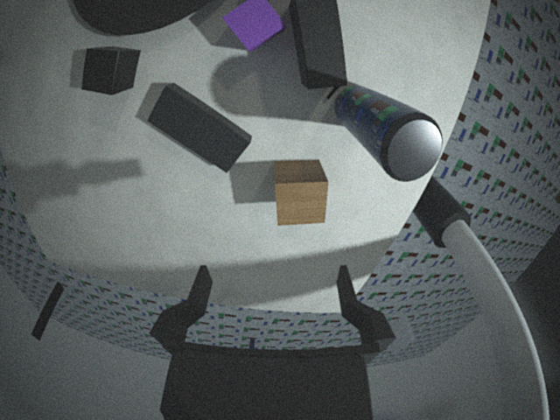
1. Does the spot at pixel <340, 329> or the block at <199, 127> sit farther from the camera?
the spot at pixel <340, 329>
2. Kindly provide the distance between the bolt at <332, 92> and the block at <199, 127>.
~14.9 centimetres
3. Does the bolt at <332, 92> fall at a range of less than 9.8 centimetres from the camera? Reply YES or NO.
NO
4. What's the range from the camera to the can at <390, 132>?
~13.2 centimetres
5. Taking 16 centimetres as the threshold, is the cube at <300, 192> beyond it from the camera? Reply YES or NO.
YES
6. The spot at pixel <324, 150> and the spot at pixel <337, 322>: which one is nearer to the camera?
the spot at pixel <324, 150>
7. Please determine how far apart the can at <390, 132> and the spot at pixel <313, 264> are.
~31.0 centimetres
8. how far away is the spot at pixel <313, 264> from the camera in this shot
~40.4 centimetres
